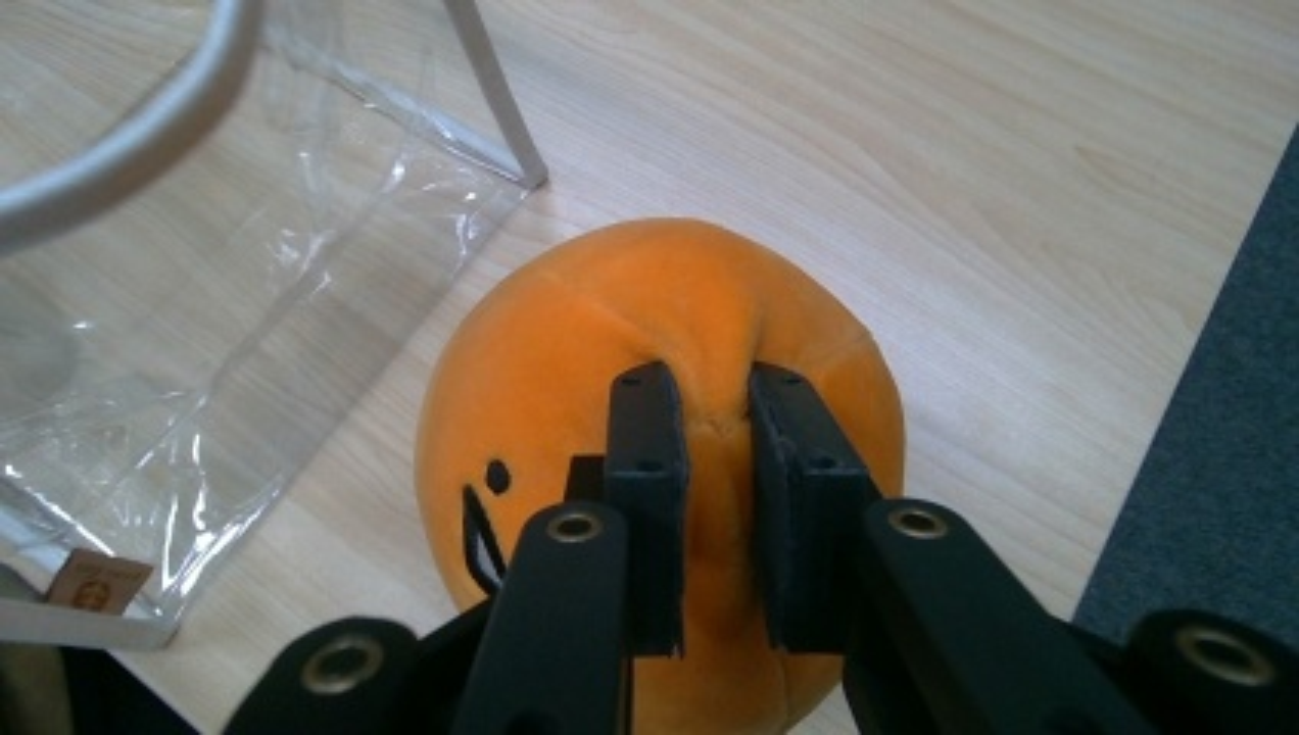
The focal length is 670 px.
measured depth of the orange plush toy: 12 cm
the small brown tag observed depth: 22 cm
